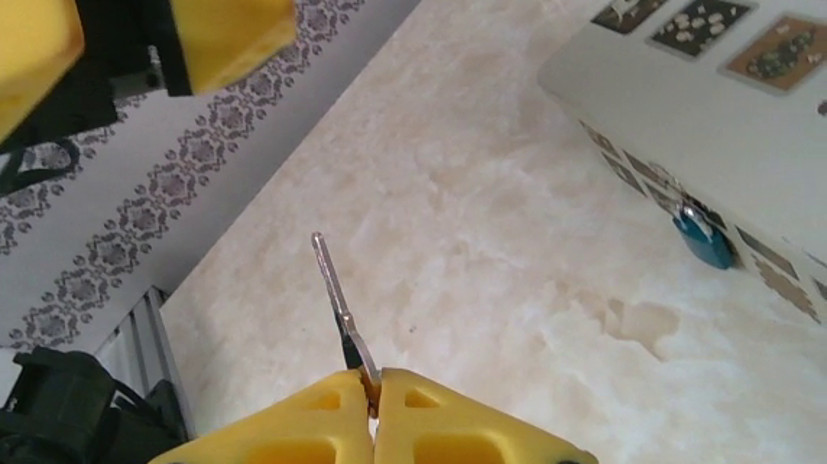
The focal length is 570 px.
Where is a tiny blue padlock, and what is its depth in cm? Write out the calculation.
Location: (706, 240)
Edges: (677, 211), (729, 267)
Apparent span = sqrt((729 - 677)**2 + (267 - 211)**2) = 76 px
Real span ~ 3.8 cm
Depth = focal length * real span / apparent span = 570 * 3.8 / 76 = 28.5 cm
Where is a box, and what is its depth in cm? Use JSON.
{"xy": [693, 81], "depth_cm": 25.9}
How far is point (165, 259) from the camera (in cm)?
77.2
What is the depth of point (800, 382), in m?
0.236
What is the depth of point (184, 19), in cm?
19.7
